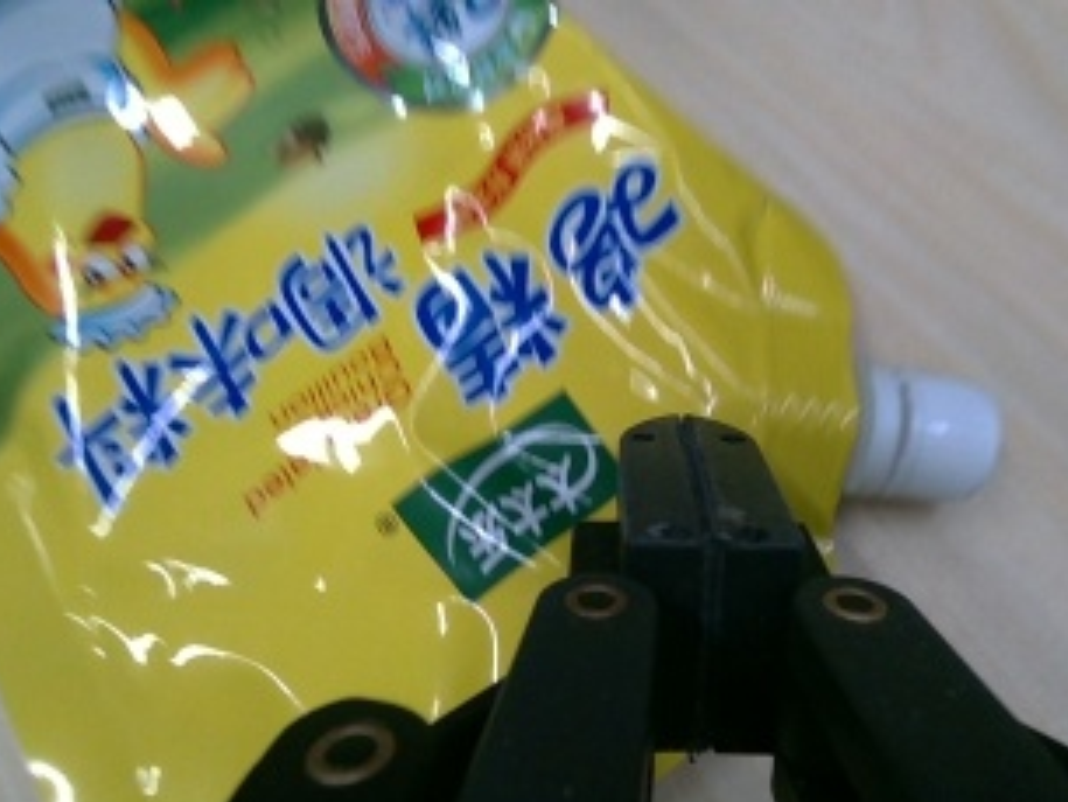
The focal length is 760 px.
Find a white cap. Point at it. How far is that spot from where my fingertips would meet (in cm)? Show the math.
Where the fingertips would meet: at (664, 479), depth ≈ 11.2 cm
White cap: at (933, 425), depth ≈ 11.5 cm
Forward = object depth - fingertip depth = 11.5 - 11.2 = 0.3 cm
Right of the fingertips ≈ 4.1 cm
Down from the fingertips ≈ -0.8 cm
Total distance = sqrt(forward^2 + right^2 + down^2) = sqrt(0.3^2 + 4.1^2 + (-0.8)^2) = 4.2 cm
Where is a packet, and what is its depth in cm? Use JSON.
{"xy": [309, 253], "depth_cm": 12.4}
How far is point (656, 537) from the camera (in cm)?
7.6
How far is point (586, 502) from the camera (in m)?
0.11
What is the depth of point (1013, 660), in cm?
12.1
